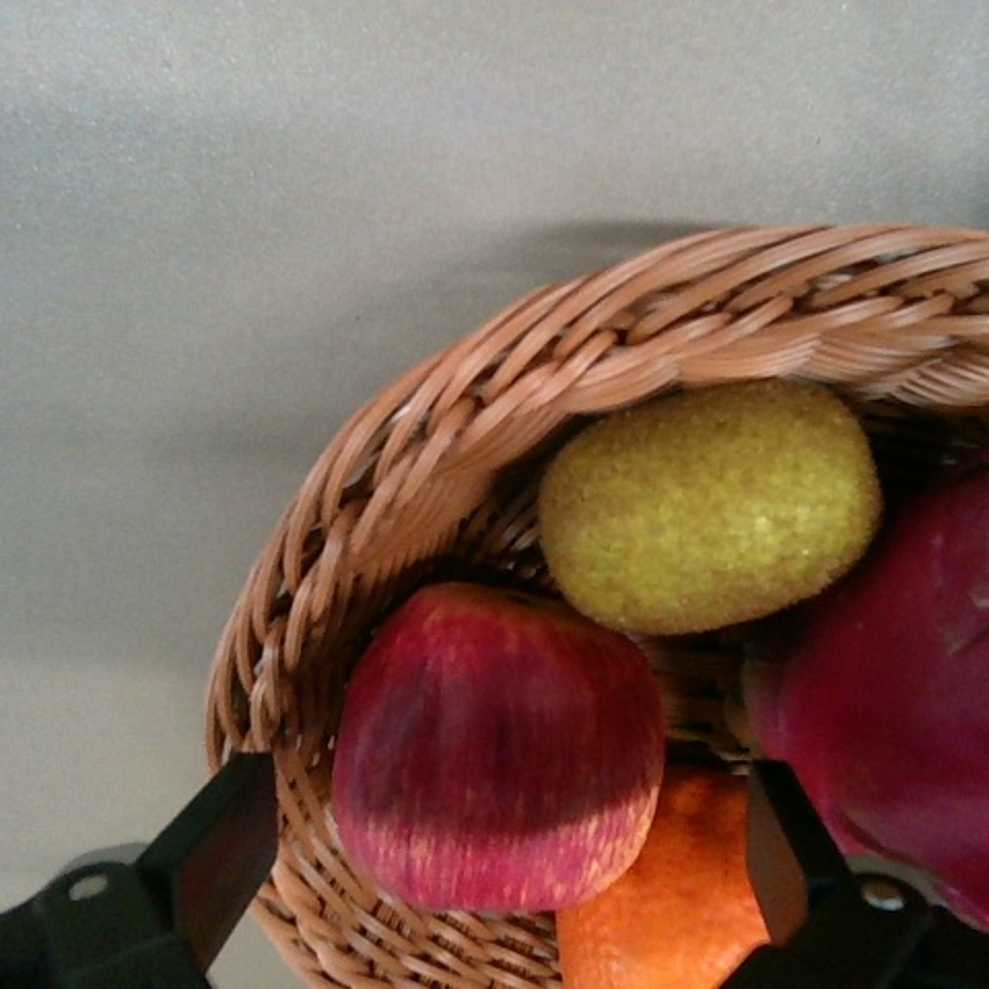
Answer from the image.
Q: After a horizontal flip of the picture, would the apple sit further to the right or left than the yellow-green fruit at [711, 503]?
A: right
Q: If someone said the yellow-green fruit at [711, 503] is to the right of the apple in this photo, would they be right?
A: yes
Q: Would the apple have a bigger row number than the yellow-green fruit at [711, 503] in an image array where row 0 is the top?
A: yes
